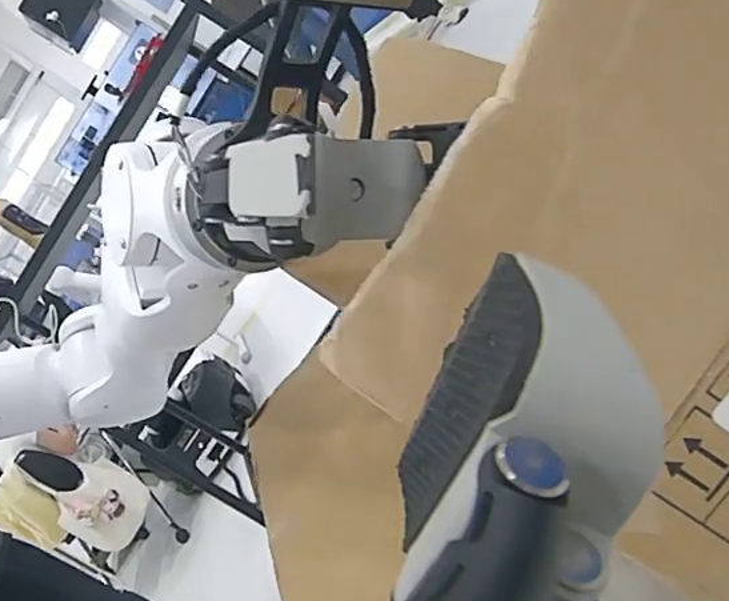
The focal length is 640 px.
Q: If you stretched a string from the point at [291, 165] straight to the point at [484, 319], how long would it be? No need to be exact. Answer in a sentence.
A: The point at [291, 165] and the point at [484, 319] are 16 cm apart.
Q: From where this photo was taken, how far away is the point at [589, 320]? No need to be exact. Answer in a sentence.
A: In camera coordinates, the point at [589, 320] has a depth of 10 cm.
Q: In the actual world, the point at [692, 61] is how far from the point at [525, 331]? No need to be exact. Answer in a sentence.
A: The segment joining the point at [692, 61] and the point at [525, 331] has a length of 18 cm.
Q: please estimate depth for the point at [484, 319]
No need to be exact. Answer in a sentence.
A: The distance from the camera to the point at [484, 319] is 10 cm.
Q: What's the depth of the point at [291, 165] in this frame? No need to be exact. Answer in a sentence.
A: Relative to the camera, the point at [291, 165] sits at a depth of 24 cm.
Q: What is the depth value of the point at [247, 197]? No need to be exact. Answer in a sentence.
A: From the lens, the point at [247, 197] is about 26 cm away.
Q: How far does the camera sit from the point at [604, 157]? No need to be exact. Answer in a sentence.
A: The estimated depth of the point at [604, 157] from the camera is 23 cm.
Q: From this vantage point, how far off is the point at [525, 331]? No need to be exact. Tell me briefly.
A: The depth of the point at [525, 331] is 10 cm.
